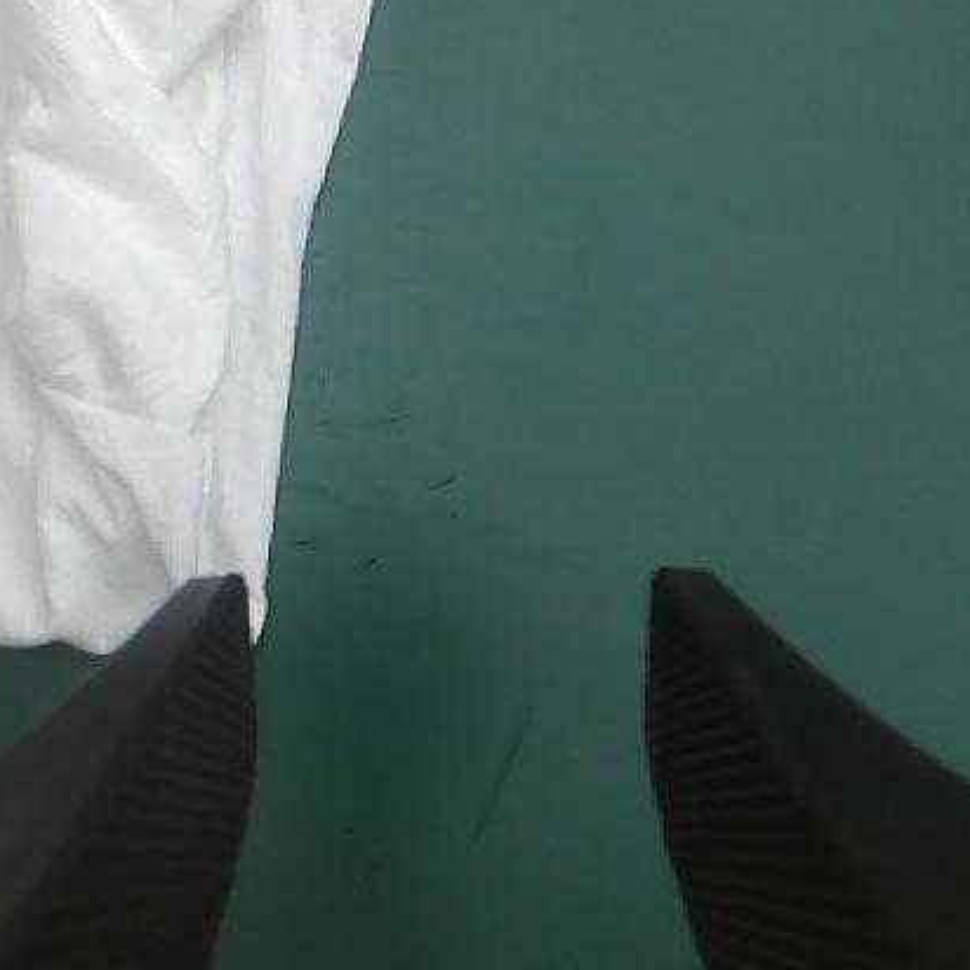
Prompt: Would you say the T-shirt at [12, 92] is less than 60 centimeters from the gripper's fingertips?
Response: yes

